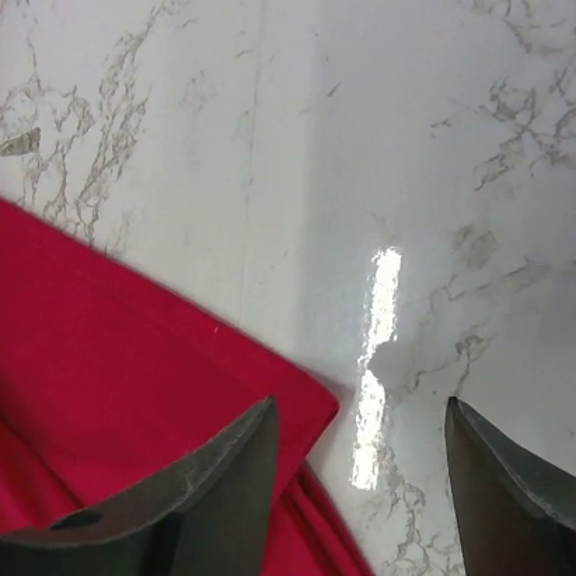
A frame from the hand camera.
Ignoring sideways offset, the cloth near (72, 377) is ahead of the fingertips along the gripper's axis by 2 in.
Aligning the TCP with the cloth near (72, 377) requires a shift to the left.
